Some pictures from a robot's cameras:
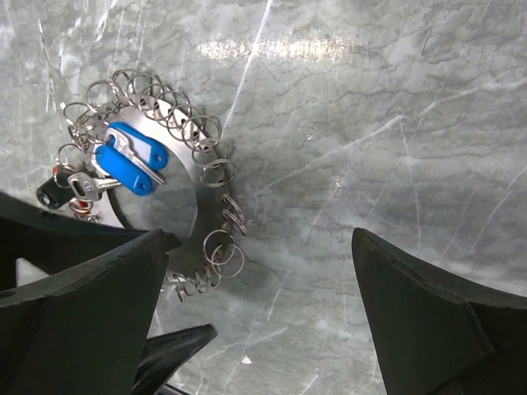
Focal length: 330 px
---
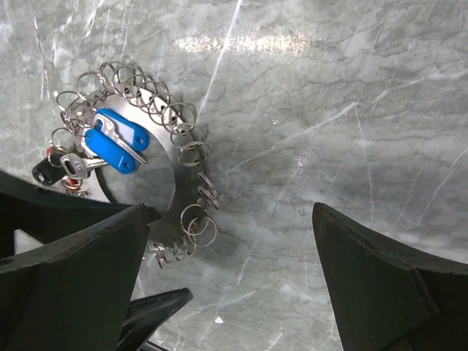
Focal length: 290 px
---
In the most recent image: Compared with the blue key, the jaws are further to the right in the image.
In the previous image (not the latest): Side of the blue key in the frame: left.
